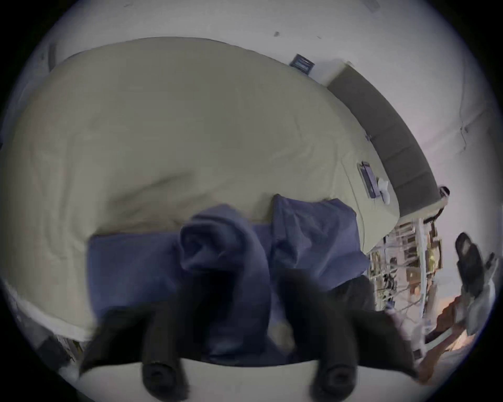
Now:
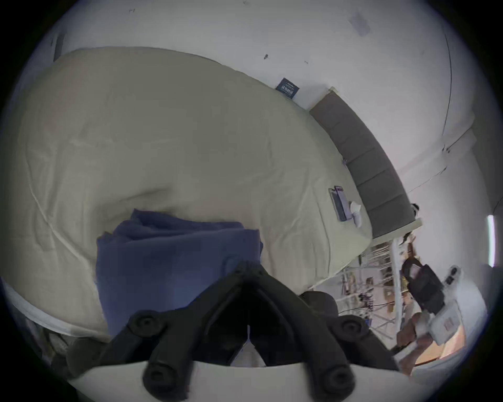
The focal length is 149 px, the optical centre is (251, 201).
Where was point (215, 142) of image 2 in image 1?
[240, 116]
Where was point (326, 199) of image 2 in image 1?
[355, 174]
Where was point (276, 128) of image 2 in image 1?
[299, 102]
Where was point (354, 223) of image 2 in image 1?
[382, 200]
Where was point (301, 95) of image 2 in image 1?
[317, 71]
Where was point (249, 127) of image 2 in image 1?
[272, 102]
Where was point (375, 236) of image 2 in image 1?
[403, 215]
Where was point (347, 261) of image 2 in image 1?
[377, 240]
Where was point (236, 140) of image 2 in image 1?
[261, 115]
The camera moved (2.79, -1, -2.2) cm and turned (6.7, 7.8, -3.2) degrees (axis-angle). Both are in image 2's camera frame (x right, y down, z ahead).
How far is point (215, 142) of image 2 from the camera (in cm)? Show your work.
Match in image 1: (240, 116)
Lens distortion: too large to triangulate
Estimated depth: about 30.0 cm
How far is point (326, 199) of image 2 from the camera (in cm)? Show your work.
Match in image 1: (355, 174)
Lens distortion: too large to triangulate
Estimated depth: about 49.9 cm
